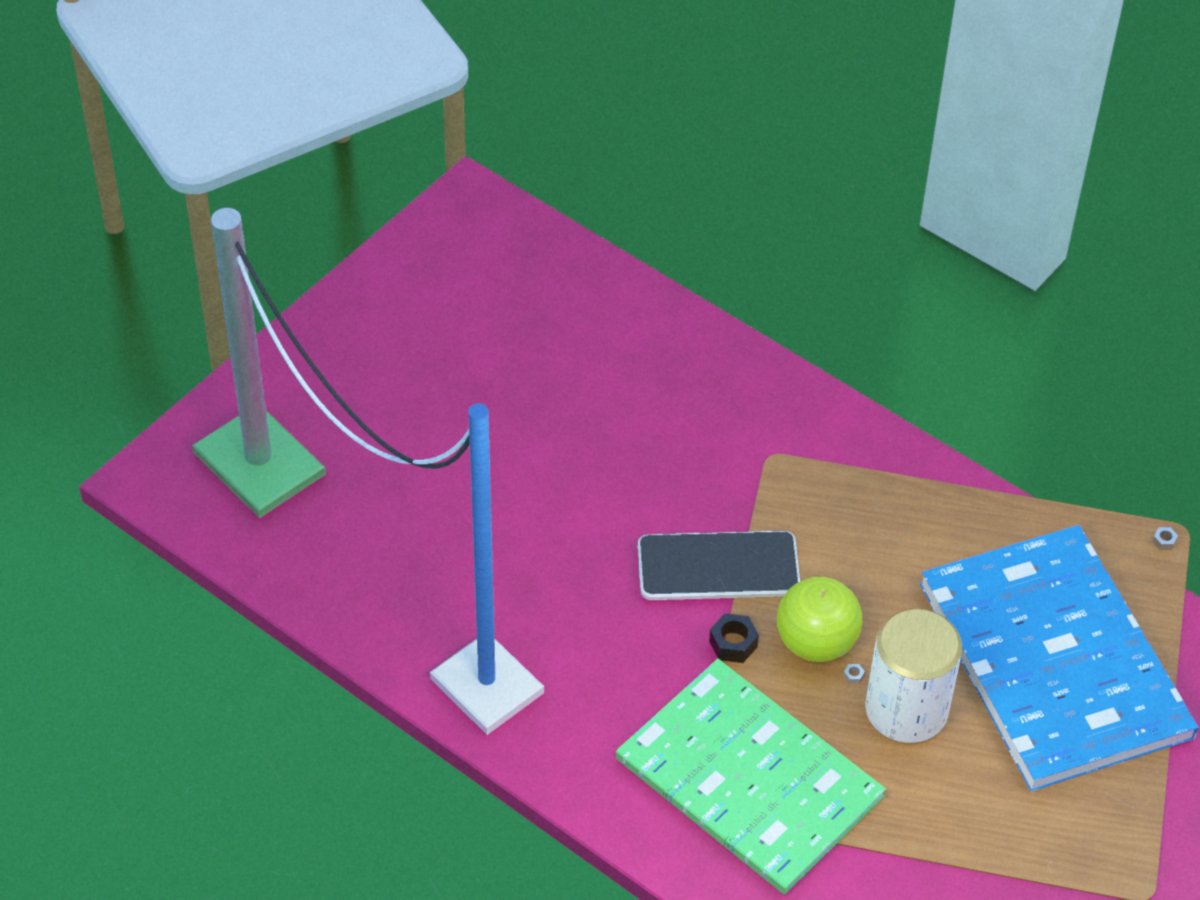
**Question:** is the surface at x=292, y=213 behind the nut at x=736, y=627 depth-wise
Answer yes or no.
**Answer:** yes

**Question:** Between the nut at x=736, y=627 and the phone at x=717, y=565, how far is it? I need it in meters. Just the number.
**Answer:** 0.07

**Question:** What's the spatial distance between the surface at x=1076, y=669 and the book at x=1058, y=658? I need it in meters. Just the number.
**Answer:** 0.02

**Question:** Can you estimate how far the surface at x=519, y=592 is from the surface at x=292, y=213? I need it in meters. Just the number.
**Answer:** 1.69

